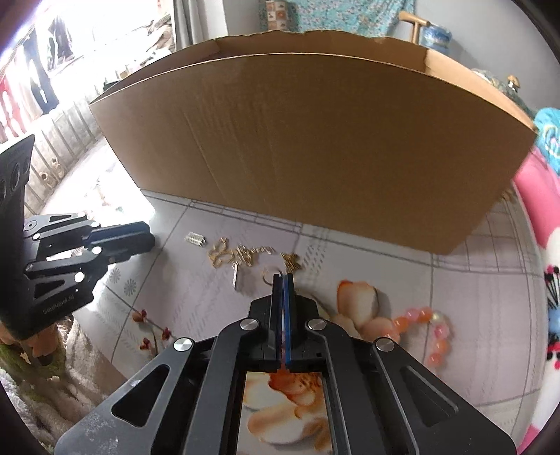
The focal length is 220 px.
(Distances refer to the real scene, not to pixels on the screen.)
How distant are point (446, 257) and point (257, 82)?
0.18m

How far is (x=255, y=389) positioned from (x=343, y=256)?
0.12 meters

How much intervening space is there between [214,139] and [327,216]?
9.5cm

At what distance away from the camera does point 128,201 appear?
215mm

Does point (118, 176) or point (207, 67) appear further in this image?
point (118, 176)

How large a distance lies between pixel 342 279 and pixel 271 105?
121 mm

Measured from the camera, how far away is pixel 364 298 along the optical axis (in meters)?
0.14

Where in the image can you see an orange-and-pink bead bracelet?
[425,330]

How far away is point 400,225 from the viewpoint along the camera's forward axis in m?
0.14

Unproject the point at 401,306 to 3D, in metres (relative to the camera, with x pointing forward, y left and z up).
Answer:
(0.131, -0.082, -0.054)

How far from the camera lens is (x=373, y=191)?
0.385 feet

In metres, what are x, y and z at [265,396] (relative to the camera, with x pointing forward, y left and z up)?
(0.107, 0.013, -0.106)

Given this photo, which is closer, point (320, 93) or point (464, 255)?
point (320, 93)

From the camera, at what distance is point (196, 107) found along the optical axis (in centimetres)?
9.9

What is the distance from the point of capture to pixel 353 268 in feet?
0.50

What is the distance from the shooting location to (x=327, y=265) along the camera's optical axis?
15.6 centimetres

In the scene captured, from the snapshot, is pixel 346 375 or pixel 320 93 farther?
pixel 320 93

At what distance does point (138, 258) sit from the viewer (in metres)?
0.17
